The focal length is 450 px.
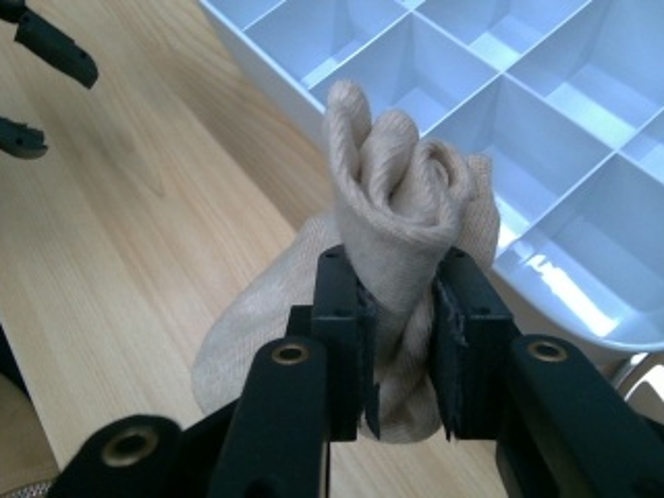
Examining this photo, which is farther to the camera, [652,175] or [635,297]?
[635,297]

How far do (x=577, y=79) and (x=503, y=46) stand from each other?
0.050 m

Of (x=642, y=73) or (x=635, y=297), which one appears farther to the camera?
(x=642, y=73)

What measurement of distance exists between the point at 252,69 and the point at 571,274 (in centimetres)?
21.1

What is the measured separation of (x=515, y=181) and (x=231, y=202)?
0.545 feet

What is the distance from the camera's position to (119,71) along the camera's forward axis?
349mm

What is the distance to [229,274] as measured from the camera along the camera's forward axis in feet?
0.857

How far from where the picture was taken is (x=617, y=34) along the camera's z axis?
0.752 ft

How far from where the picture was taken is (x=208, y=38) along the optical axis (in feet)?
1.117

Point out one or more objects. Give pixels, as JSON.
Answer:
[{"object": "rolled beige sock", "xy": [401, 216]}]

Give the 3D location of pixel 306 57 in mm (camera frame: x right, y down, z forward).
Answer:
(-16, -124, 291)

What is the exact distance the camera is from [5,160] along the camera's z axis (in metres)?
0.341

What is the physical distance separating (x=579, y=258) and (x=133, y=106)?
12.13 inches

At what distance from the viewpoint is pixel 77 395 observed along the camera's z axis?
10.05 inches

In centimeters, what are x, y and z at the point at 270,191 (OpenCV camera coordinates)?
(-3.7, -3.5, 27.6)

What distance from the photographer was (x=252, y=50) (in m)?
0.218

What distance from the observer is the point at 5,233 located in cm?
31.3
